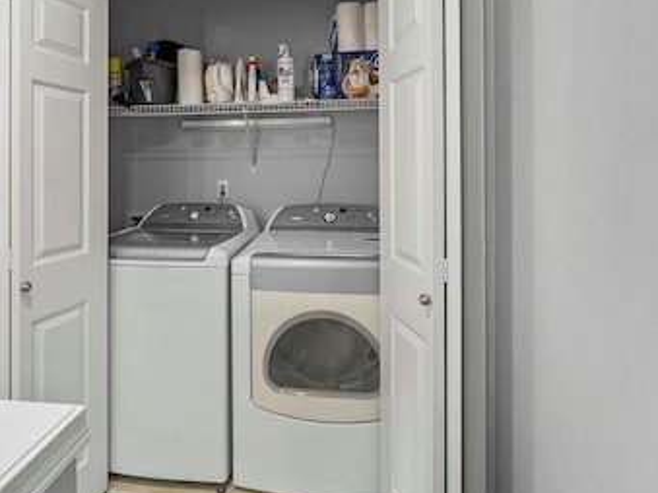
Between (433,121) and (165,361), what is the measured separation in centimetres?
144

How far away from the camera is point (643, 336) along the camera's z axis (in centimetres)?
101

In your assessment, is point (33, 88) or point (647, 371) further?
point (33, 88)

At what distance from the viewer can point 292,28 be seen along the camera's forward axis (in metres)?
2.75

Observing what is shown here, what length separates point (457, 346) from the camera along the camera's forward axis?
160 cm

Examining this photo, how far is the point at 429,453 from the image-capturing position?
1649 millimetres

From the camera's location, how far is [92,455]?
2.15m

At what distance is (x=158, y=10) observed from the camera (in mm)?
2810

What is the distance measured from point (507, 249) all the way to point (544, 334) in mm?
398

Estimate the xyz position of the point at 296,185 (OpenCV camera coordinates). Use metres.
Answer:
(-0.18, -0.33, 2.85)

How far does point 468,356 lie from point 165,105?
169 centimetres

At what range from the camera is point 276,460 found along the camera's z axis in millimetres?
2204

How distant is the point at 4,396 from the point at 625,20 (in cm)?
199

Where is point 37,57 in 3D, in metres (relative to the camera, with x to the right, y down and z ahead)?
(-0.99, -0.64, 1.71)

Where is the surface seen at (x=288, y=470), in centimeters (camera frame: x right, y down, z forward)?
(-17, 85, 220)

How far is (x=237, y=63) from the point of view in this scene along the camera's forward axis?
252 centimetres

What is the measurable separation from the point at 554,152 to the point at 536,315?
462 millimetres

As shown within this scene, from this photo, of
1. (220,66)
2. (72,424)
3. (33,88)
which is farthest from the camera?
(220,66)

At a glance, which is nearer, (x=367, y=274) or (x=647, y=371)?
(x=647, y=371)

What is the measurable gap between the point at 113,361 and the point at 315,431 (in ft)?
2.83

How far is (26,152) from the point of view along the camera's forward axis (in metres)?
1.70

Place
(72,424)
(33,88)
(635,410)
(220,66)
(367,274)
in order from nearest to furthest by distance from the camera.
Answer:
(72,424) → (635,410) → (33,88) → (367,274) → (220,66)

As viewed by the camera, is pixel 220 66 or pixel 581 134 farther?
pixel 220 66
